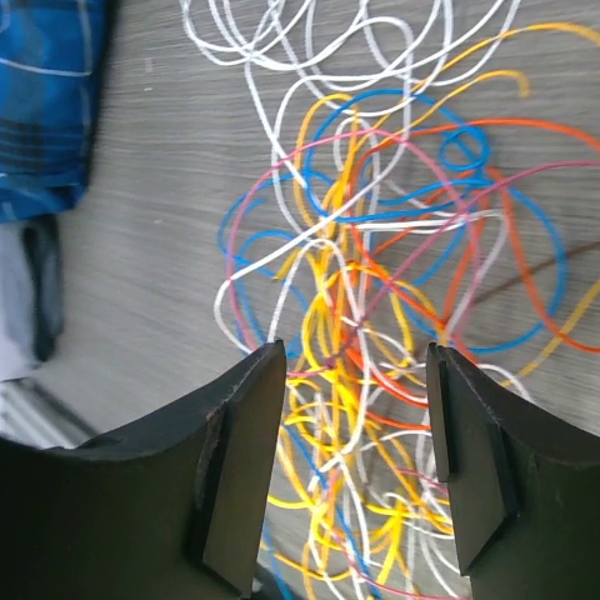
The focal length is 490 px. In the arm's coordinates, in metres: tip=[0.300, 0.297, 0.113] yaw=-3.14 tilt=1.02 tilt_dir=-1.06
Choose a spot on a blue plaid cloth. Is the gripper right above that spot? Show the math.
Blue plaid cloth: at (36, 46)
Going straight down, the gripper lands at: (485, 334)
Gap right in the picture ≈ -0.337 m
Gap up in the picture ≈ 0.199 m
Picture right, in the arm's axes = (cos(yaw), sin(yaw)) = (cos(-3.14), sin(-3.14)) = (-1.000, -0.002)
Picture up, in the arm's axes = (-sin(yaw), cos(yaw)) = (0.002, -1.000)
Move = gap right · picture right + gap up · picture up = -0.337 · (-1.000, -0.002) + 0.199 · (0.002, -1.000) = (0.337, -0.198) m
New position = tip + move = (0.300, 0.297) + (0.337, -0.198) = (0.637, 0.099) m
Distance to move = √(0.337² + (-0.198)²) = 0.391 m
Lined up (within 0.02 m)? 0.391 ≥ 0.02, so no
